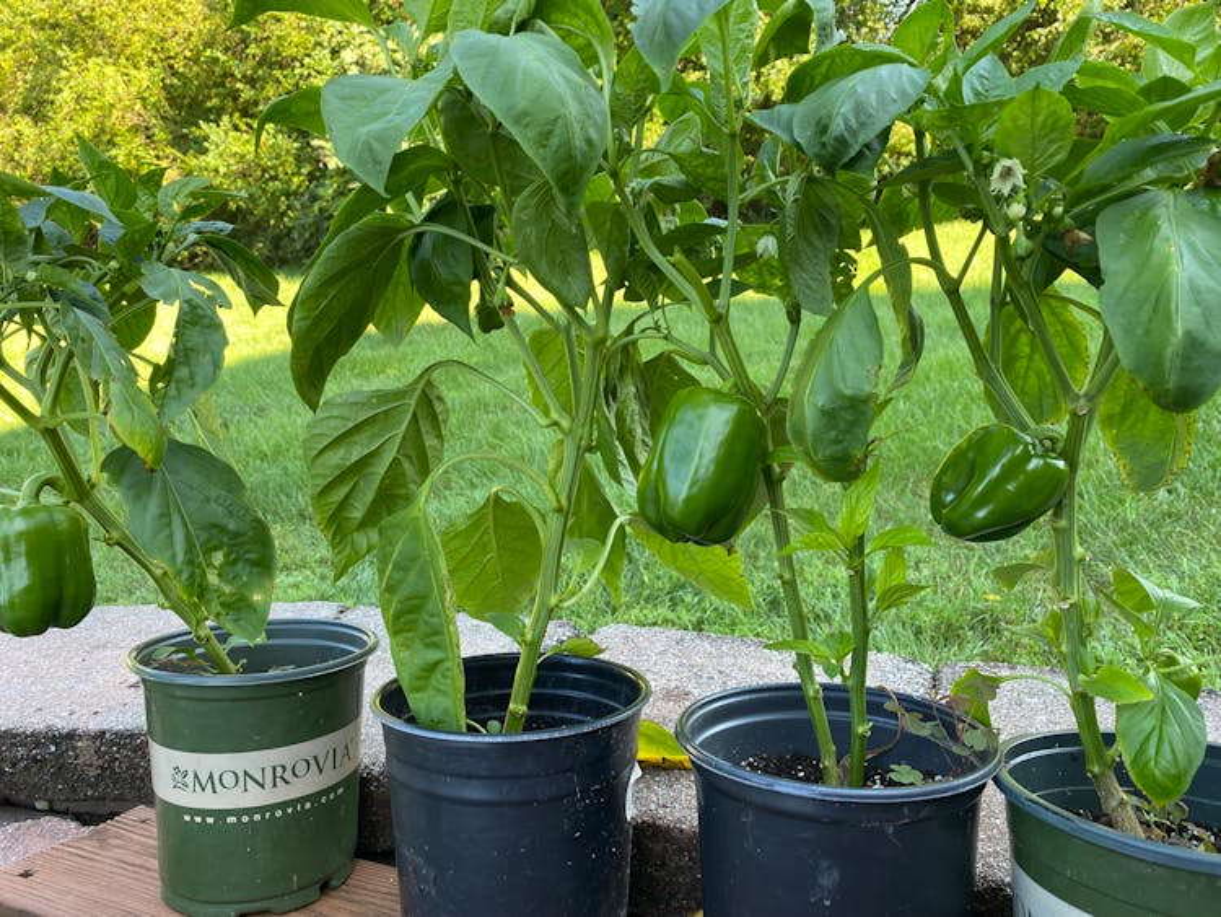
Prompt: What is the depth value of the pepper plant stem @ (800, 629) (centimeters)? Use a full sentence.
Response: The pepper plant stem @ (800, 629) sits 107.3 centimeters from the camera.

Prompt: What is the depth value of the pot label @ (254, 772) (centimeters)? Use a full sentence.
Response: The pot label @ (254, 772) sits 123.3 centimeters from the camera.

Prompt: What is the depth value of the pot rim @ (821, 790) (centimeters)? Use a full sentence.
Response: The pot rim @ (821, 790) sits 101.4 centimeters from the camera.

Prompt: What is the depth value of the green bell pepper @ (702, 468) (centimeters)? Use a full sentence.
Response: The green bell pepper @ (702, 468) sits 99.3 centimeters from the camera.

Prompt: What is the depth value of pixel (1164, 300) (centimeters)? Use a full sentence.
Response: Pixel (1164, 300) sits 85.8 centimeters from the camera.

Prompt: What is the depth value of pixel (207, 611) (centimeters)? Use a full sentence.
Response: Pixel (207, 611) sits 120.0 centimeters from the camera.

